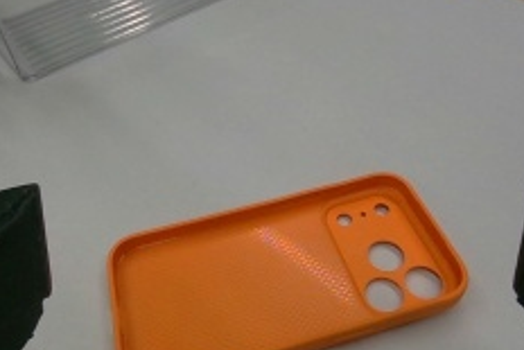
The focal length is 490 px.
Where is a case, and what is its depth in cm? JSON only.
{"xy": [256, 296], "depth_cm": 22.3}
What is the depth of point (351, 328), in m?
0.203
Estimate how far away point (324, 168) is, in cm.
27.7
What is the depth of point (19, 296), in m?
0.074
